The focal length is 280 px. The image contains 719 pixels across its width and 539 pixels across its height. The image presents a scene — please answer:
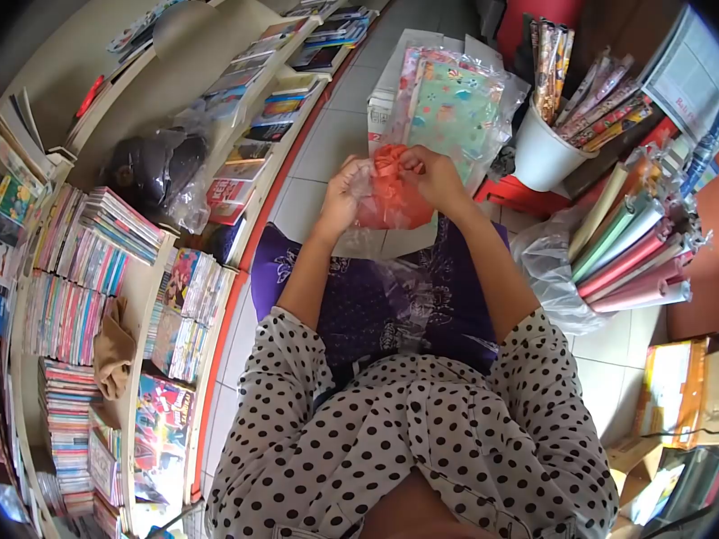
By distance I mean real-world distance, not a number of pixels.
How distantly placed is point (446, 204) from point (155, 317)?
760mm

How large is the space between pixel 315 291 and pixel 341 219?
4.20 inches

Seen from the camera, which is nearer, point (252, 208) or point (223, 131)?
point (223, 131)

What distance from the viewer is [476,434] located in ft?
0.70

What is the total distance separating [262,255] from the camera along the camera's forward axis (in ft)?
1.51

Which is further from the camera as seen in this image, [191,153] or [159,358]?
[159,358]

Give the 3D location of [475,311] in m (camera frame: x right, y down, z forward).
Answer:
(0.199, 0.072, 0.445)

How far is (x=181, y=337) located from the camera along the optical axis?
60.5 centimetres

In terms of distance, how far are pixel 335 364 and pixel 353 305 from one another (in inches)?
4.18

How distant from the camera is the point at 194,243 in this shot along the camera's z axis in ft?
2.56

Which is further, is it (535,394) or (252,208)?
(252,208)

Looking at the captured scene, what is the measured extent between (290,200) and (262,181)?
0.558 feet

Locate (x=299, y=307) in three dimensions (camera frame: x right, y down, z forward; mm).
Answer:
(-82, 51, 370)

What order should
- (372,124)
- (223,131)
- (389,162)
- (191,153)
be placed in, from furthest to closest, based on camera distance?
(372,124) > (223,131) > (191,153) > (389,162)

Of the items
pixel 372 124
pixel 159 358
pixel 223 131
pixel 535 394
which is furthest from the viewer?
pixel 372 124

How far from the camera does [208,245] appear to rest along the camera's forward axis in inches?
30.03

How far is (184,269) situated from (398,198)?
595 mm

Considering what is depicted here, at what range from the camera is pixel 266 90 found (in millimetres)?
925

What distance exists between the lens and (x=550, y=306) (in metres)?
0.56

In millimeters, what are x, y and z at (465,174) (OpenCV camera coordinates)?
(295, -265, 701)

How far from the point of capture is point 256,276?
45.4 cm

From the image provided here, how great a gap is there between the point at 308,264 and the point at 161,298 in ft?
1.80

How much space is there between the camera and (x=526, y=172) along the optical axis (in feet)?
2.17
